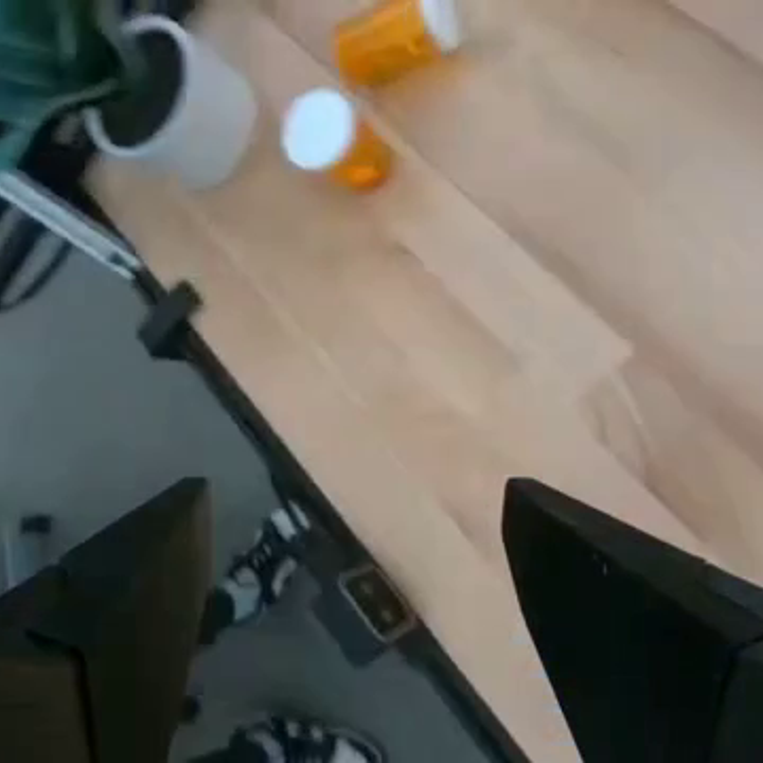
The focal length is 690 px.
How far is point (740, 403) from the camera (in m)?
0.335
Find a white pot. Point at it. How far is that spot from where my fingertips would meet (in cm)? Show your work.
Where the fingertips would meet: pixel (364, 503), depth ≈ 10.9 cm
White pot: pixel (193, 147), depth ≈ 46.4 cm
Ahead = object depth - fingertip depth = 46.4 - 10.9 = 35.5 cm
Right of the fingertips ≈ -8.0 cm
Down from the fingertips ≈ -17.9 cm
Straight-line distance = √(ahead² + right² + down²) = √(35.5² + (-8.0)² + (-17.9)²) = 40.6 cm
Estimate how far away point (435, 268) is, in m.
0.419
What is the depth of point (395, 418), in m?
0.428
